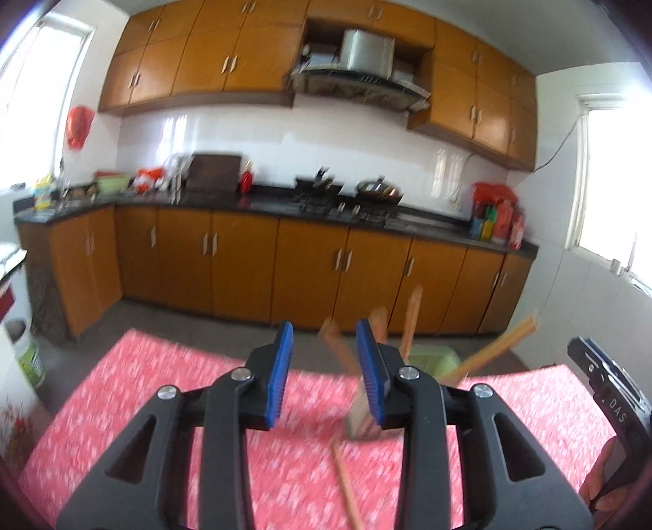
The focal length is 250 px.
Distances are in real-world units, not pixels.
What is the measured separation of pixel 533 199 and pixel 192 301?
272.1 centimetres

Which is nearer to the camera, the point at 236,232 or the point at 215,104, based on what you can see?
the point at 236,232

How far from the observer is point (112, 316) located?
1.200 m

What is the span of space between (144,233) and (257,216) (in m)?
0.779

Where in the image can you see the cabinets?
[212,61]

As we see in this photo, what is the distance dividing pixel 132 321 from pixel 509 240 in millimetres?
2800

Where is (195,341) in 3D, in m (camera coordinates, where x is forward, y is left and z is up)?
(1.277, 0.755, -0.441)

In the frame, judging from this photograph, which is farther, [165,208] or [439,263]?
[439,263]

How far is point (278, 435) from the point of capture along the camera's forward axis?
0.298 metres

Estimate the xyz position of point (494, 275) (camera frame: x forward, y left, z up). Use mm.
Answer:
(1508, -1214, -69)

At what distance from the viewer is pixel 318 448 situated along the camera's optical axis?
28.8 centimetres

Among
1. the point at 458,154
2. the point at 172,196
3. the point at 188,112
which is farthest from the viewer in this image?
the point at 458,154

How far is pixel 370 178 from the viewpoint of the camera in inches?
70.88

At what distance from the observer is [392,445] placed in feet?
0.984

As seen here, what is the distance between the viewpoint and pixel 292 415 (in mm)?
338

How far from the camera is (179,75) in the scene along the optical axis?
109.8 cm

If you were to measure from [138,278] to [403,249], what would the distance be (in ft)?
5.694

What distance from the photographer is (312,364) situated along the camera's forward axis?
1.322 meters
